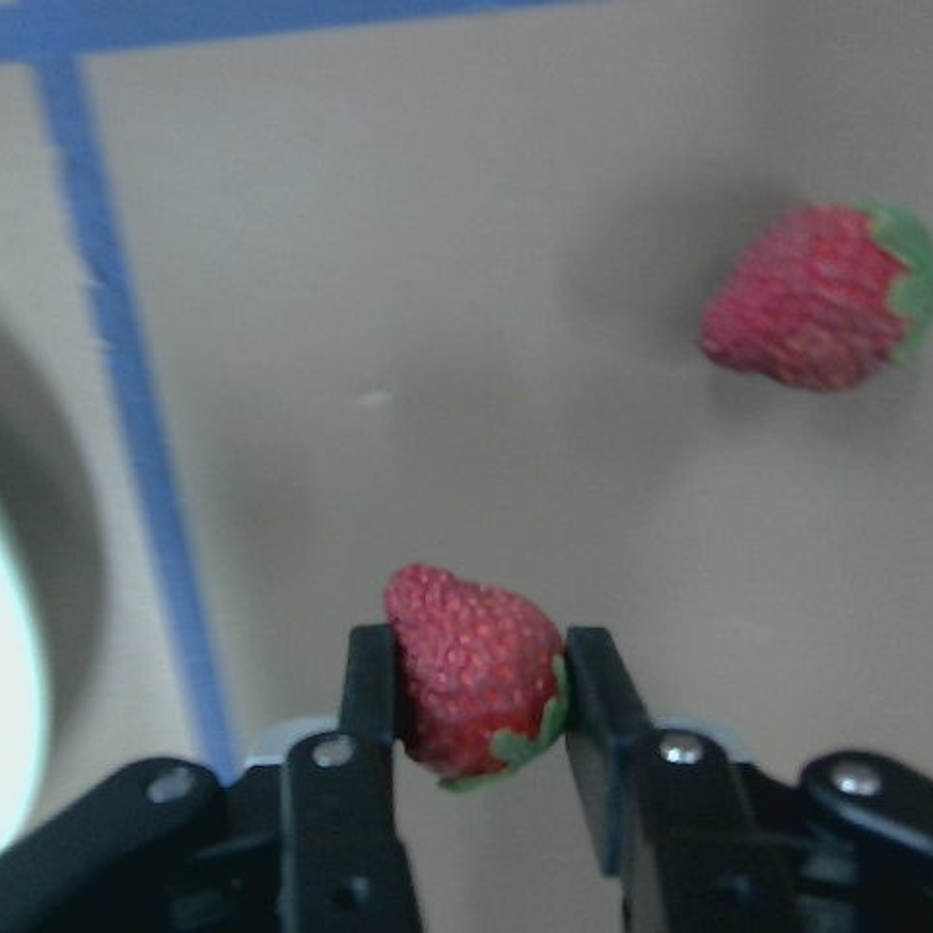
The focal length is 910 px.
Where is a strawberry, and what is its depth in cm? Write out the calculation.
Pixel: (477, 650)
Edge pixels: (468, 582), (494, 777)
Apparent size = sqrt((494 - 468)^2 + (777 - 582)^2) = 197 px
Real size ≈ 3.2 cm
Distance from the camera = focal length * real size / apparent size = 910 * 3.2 / 197 = 14.8 cm
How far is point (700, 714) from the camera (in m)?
0.214
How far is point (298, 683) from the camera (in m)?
0.215
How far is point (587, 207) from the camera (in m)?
0.171
